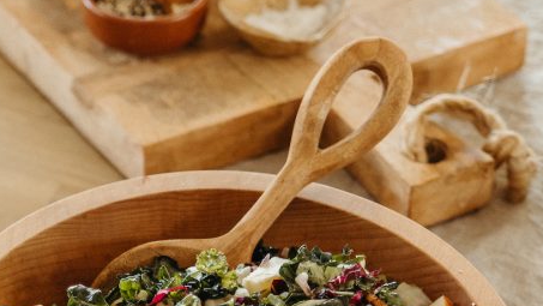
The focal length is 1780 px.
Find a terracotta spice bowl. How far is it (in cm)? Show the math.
Location: (145, 27)
Endpoints: (83, 10), (206, 9)
Size in pixels = sqrt((206 - 83)^2 + (10 - 9)^2) = 123 px
True size: about 8.6 cm
Distance from the camera = focal length * true size / size in pixels = 1780 * 8.6 / 123 = 124.5 cm
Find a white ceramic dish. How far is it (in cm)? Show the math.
Location: (285, 6)
Endpoints: (221, 11), (347, 6)
Size in pixels = sqrt((347 - 221)^2 + (11 - 6)^2) = 126 px
True size: about 8.9 cm
Distance from the camera = focal length * true size / size in pixels = 1780 * 8.9 / 126 = 125.7 cm
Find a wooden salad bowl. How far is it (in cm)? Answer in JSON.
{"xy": [205, 209], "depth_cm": 103.4}
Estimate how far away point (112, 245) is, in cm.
103.3
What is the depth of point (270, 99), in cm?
120.6
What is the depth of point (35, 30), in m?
1.271
